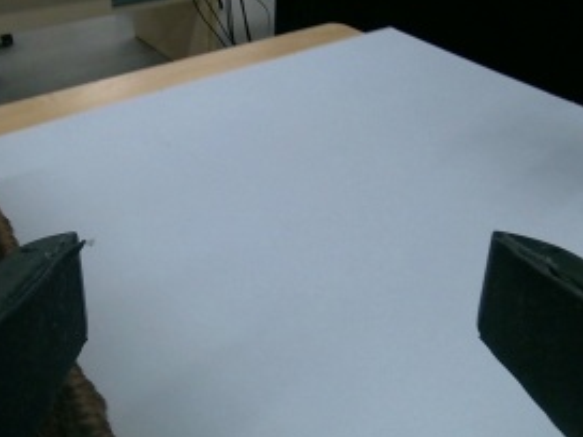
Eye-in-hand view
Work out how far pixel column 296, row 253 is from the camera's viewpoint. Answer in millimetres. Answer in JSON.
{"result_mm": 338}

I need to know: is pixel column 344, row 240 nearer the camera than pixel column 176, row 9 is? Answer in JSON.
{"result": true}

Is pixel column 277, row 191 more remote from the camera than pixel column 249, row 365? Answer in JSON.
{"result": true}

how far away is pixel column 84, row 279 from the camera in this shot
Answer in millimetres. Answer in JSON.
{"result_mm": 292}

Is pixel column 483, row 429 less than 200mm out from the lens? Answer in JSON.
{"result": false}

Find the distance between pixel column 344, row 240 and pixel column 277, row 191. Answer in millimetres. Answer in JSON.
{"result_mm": 72}

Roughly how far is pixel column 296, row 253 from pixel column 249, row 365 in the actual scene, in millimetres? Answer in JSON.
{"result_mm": 98}

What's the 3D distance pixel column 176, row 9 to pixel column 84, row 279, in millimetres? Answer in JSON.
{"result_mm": 1709}

